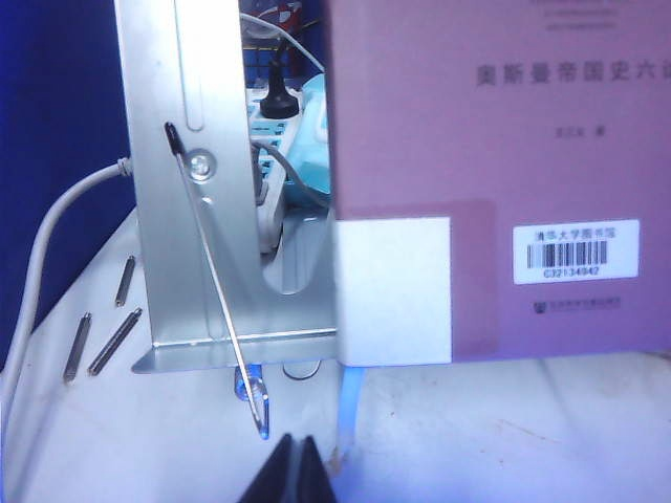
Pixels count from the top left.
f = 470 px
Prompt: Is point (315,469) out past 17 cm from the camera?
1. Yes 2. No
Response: 2

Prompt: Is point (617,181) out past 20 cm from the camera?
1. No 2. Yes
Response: 1

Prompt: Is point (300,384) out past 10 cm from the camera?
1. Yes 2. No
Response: 1

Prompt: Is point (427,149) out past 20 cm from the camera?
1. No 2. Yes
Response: 1

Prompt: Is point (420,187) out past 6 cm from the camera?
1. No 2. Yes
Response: 2

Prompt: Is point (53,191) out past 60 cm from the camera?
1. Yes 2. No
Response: 2

